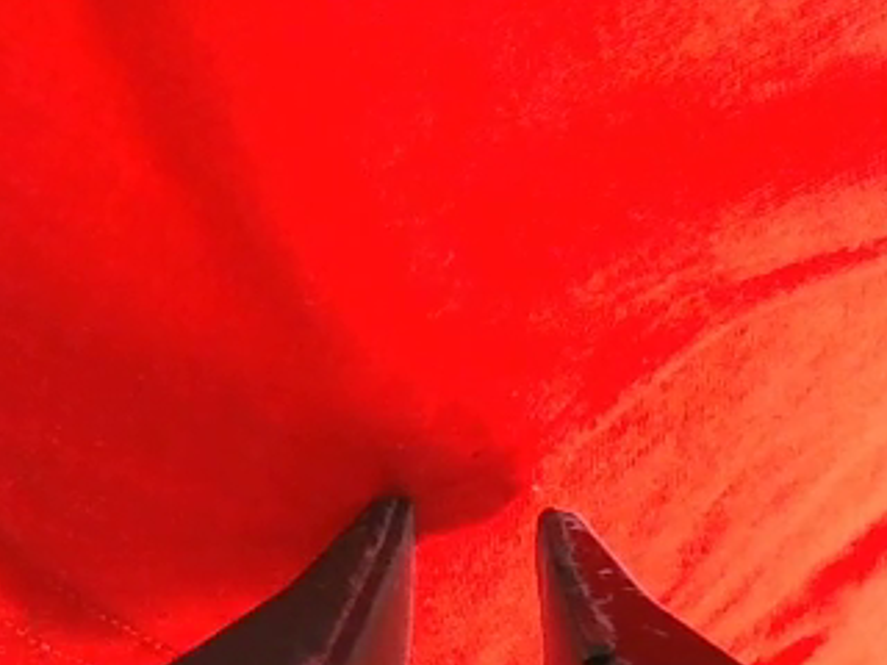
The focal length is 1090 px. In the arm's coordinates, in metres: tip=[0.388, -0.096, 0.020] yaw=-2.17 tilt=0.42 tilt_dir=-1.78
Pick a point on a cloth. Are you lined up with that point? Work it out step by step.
Cloth: at (780, 145)
Going straight down, the gripper lands at: (456, 500)
Error right in the image ~ 0.041 m
Error up in the image ~ 0.050 m
Image right, in the arm's axes = (cos(yaw), sin(yaw)) = (cos(-2.17), sin(-2.17)) = (-0.564, -0.826)
Image up, in the arm's axes = (-sin(yaw), cos(yaw)) = (0.826, -0.564)
Move = error right * image right + error up * image up = 0.041 * (-0.564, -0.826) + 0.050 * (0.826, -0.564) = (0.018, -0.062) m
New position = tip + move = (0.388, -0.096) + (0.018, -0.062) = (0.406, -0.158) m
Distance to move = sqrt(0.018**2 + (-0.062)**2) = 0.065 m
Lined up (within 0.02 m)? 0.065 >= 0.02, so no
